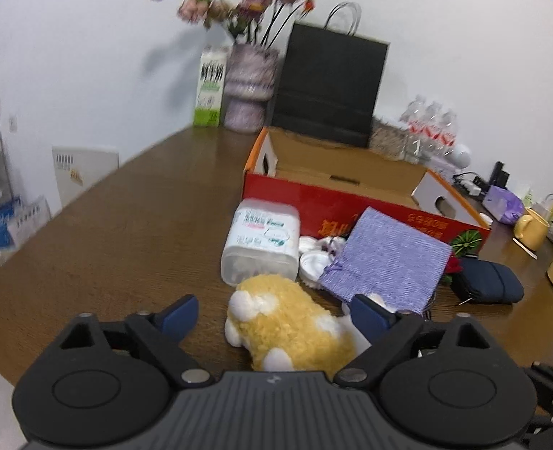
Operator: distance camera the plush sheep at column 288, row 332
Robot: 0.137 meters
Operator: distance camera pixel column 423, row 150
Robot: 0.668 meters
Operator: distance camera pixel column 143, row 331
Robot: 0.078 meters
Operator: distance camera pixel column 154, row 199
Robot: 0.331 meters
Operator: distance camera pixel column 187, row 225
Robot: 0.295 meters
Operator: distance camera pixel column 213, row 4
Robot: 0.511 meters
